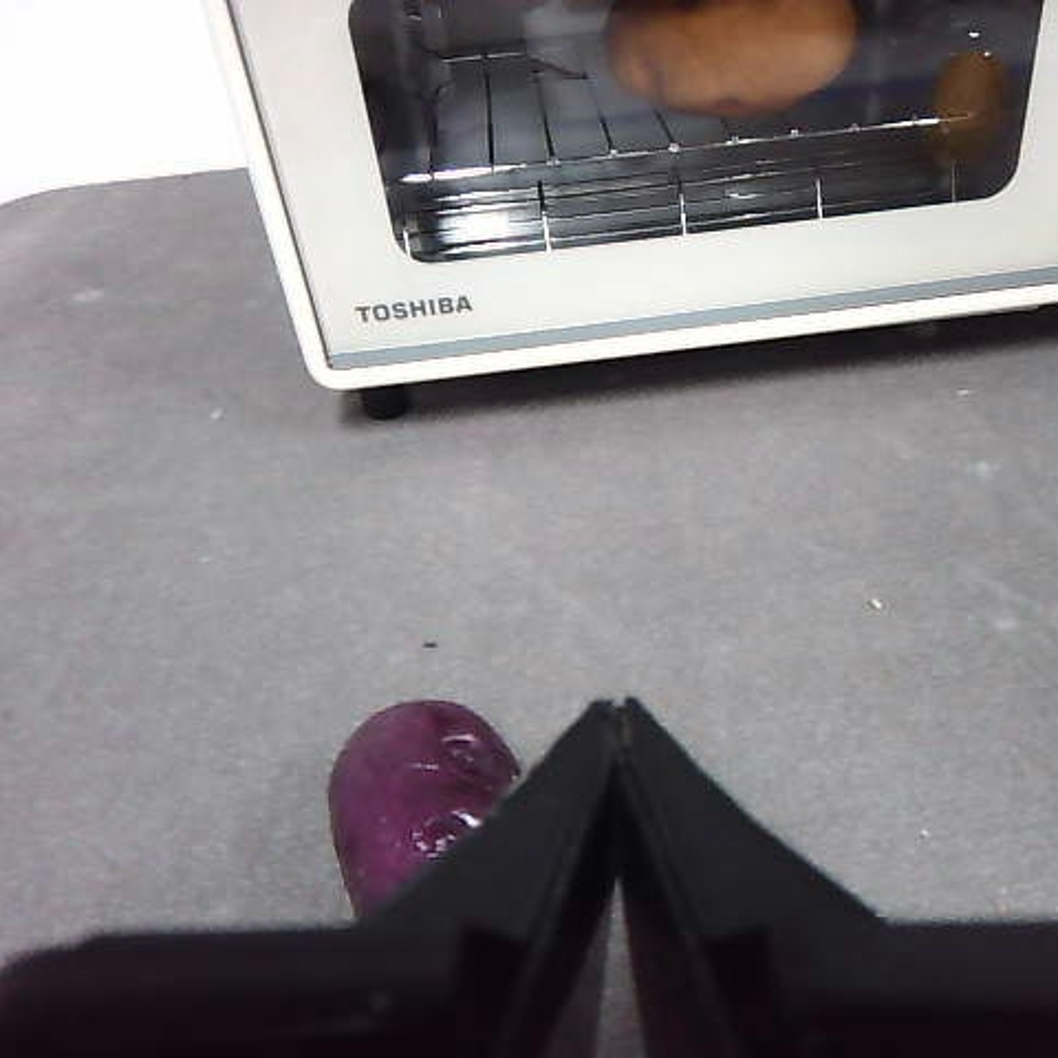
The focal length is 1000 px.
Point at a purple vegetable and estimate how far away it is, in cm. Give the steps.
Pixel: (424, 770)
Endpoints: (335, 841), (486, 723)
Size in the image = √((486 - 335)² + (841 - 723)²) = 192 px
Physical size ≈ 4.0 cm
Distance from the camera = focal length · physical size / size in the image = 1000 · 4.0 / 192 = 20.8 cm
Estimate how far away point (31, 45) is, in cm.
67.4
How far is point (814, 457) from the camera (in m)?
0.36
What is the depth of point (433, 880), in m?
0.09
